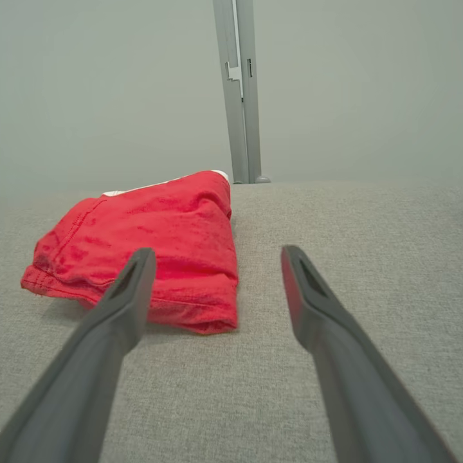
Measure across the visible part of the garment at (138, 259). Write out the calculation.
Physical size ≈ 17.1 cm
Edges: (25, 270), (234, 250)
Size in the image = √((234 - 25)² + (270 - 250)²) = 210 px
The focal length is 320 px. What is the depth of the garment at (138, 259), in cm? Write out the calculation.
Distance from the camera = focal length · physical size / size in the image = 320 · 17.1 / 210 = 26.1 cm
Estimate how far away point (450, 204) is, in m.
0.340
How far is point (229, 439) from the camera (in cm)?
17.8
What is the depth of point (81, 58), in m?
0.717
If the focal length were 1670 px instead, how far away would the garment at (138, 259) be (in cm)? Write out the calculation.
Distance from the camera = focal length · physical size / size in the image = 1670 · 17.1 / 210 = 136.0 cm
